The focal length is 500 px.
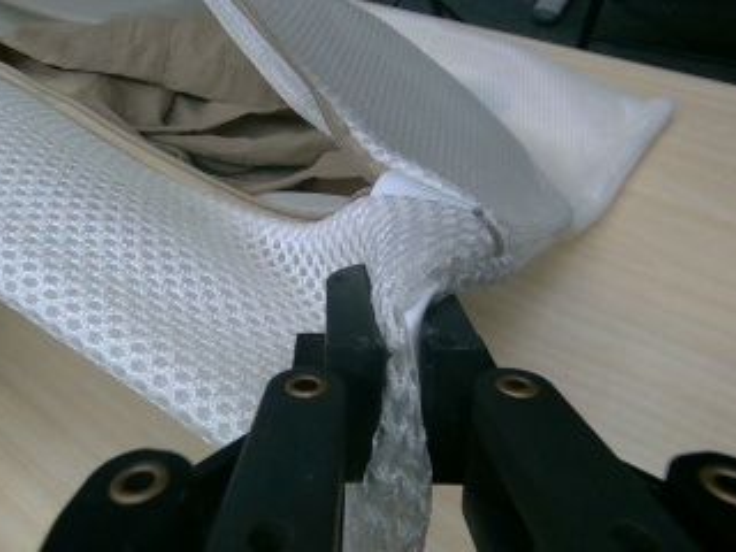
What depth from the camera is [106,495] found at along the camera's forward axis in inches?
2.11

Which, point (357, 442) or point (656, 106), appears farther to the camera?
point (656, 106)

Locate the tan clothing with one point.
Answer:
[187,93]

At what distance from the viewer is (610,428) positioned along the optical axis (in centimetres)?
29.9

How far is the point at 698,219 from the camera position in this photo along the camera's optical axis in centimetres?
35.2

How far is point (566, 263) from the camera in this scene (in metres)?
0.347

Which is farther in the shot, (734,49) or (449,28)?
(734,49)

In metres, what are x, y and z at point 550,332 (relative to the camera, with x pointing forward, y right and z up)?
(0.329, 0.117, -0.036)

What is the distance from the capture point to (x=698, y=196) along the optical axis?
36.0 centimetres

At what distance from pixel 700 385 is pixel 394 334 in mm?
293

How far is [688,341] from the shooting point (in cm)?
31.6

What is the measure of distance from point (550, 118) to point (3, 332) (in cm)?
46.3

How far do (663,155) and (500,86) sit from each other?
13.3 centimetres

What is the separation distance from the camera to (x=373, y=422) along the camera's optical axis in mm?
82

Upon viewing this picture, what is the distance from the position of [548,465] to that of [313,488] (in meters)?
0.026

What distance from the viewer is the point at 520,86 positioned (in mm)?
412

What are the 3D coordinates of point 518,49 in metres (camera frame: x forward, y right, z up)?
(0.434, 0.128, 0.194)

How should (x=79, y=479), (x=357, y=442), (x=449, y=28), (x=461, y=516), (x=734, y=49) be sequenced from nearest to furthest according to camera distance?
(x=357, y=442), (x=461, y=516), (x=79, y=479), (x=449, y=28), (x=734, y=49)
